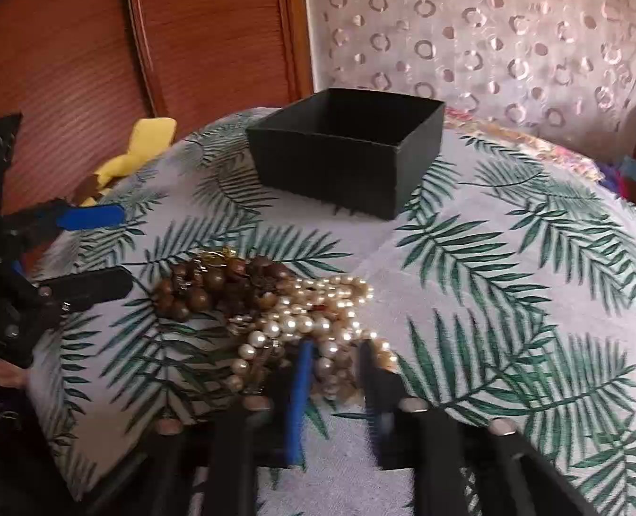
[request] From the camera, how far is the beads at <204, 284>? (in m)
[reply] 0.15 m or so.
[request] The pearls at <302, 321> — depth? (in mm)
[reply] The depth is 126 mm.
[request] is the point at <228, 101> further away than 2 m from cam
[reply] Nope.
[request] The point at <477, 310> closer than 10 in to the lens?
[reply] Yep.
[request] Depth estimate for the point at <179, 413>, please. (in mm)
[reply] Looks like 118 mm.
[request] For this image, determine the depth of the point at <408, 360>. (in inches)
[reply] The depth is 5 in.
